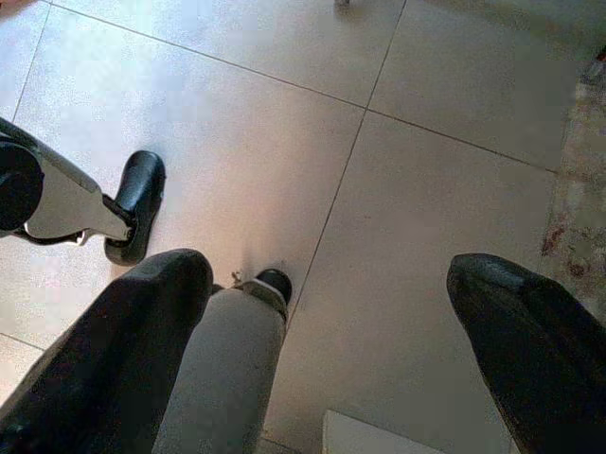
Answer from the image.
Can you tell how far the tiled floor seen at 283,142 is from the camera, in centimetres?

59.1

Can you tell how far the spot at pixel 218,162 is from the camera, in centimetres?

59.9

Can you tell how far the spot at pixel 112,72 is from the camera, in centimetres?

60.9

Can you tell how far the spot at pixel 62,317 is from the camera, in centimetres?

62.8

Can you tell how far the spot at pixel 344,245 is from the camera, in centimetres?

59.4

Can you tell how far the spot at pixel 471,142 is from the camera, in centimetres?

57.7

